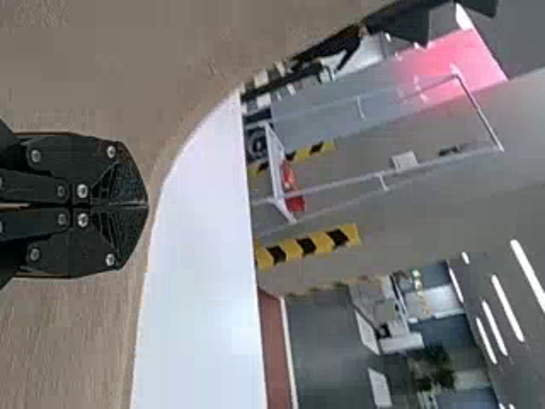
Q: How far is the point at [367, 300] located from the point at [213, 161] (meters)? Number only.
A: 7.21
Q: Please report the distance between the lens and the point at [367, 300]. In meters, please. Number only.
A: 7.15
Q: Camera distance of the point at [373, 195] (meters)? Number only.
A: 2.08
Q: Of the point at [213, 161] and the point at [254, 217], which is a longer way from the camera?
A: point at [254, 217]
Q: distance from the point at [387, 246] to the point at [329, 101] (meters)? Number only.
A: 1.06
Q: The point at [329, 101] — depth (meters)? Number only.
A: 2.55
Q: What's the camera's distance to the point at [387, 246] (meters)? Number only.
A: 2.22
